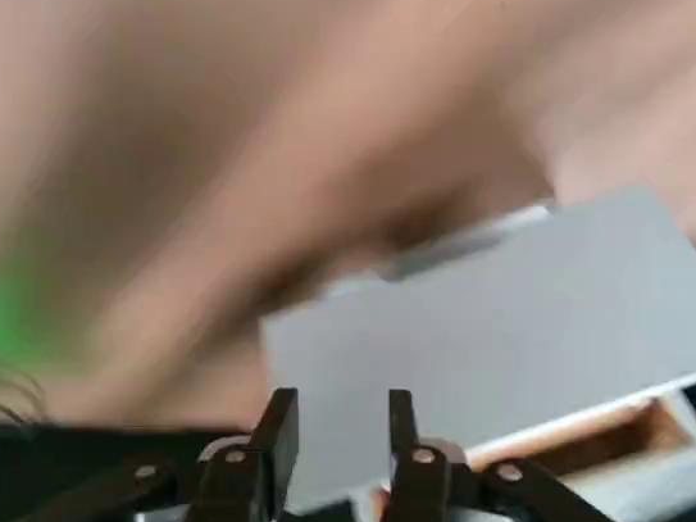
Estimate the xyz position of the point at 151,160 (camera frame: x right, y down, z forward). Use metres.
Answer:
(-0.178, -0.091, 0.459)

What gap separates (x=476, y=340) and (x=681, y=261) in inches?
5.89

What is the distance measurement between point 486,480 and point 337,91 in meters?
0.391

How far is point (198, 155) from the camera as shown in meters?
0.466

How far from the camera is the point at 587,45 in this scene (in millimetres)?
451

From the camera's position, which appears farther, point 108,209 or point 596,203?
point 108,209

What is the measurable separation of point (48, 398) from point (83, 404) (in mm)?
55

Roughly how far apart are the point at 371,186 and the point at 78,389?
55.4 cm

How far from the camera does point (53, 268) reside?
21.44 inches

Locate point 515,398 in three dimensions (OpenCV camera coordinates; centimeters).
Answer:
(10.9, 8.9, 31.7)

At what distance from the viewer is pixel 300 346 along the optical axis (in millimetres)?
386

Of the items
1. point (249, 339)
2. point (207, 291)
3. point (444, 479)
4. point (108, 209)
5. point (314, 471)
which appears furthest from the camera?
point (249, 339)

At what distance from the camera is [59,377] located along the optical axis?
0.725 meters

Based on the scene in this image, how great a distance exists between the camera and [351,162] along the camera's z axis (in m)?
0.510

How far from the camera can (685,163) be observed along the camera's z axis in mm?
632

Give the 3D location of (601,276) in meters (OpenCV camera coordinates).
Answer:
(0.178, 0.011, 0.339)

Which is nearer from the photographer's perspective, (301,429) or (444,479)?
(444,479)

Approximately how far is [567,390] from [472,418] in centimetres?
6.3

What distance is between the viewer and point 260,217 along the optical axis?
0.548 m

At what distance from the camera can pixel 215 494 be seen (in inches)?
3.73

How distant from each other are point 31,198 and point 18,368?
333 millimetres

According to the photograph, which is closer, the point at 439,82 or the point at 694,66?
the point at 439,82

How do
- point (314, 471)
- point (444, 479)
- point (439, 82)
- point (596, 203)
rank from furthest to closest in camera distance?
point (439, 82)
point (596, 203)
point (314, 471)
point (444, 479)
